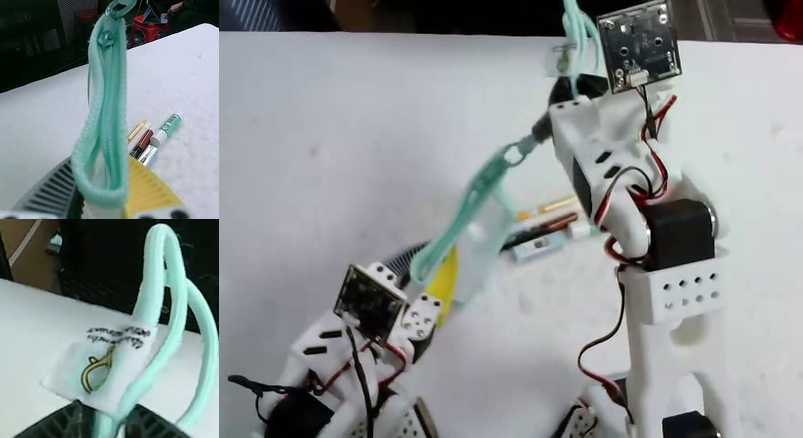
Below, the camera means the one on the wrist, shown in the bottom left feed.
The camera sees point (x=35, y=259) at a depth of 63.8 inches.
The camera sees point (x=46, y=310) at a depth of 21.4 inches.
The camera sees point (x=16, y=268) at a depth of 58.5 inches.
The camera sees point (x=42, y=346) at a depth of 19.8 inches.
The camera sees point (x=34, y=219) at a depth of 61.9 inches.
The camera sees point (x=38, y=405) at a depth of 17.4 inches.
